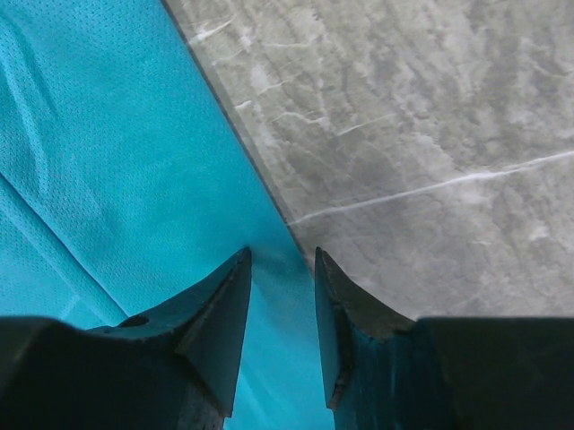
the point at x=229, y=163 distance from viewpoint (cm): 13.1
far object the point at x=88, y=186 vs the point at x=343, y=381: point at x=88, y=186
closer to camera (the point at x=334, y=89 vs the point at x=312, y=339): point at x=334, y=89
the point at x=241, y=15 distance from lens (cm): 10.9
the point at x=47, y=290 camera depth (cm): 15.4
